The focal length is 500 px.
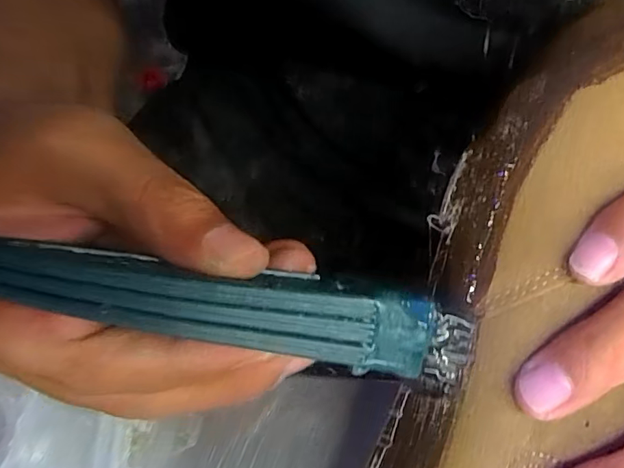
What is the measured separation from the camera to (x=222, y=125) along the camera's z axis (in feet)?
1.336

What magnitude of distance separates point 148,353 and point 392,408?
77 mm

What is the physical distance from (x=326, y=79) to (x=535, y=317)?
0.234m

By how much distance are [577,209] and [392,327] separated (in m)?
0.065

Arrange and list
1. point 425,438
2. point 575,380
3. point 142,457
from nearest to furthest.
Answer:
point 575,380
point 425,438
point 142,457

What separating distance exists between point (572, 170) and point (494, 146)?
0.024m

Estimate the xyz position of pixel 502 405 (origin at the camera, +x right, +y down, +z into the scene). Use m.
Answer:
(0.055, 0.049, 0.136)

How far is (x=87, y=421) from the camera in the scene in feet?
0.729

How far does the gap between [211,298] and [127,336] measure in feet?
0.082

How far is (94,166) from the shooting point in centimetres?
14.9

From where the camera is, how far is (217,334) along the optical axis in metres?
0.125

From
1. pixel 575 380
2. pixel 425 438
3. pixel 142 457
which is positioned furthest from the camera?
pixel 142 457

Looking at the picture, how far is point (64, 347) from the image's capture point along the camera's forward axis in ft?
0.423

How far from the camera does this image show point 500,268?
0.464ft

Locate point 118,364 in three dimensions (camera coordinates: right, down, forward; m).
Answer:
(-0.046, 0.032, 0.130)

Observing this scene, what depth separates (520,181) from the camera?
0.466 feet

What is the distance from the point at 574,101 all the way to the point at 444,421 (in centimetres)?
10.4

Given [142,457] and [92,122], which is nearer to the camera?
[92,122]

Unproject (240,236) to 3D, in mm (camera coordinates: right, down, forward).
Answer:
(-18, 1, 142)

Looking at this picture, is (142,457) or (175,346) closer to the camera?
(175,346)

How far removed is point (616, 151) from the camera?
14.1 cm

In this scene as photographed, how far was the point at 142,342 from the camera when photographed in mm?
133

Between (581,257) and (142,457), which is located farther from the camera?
(142,457)
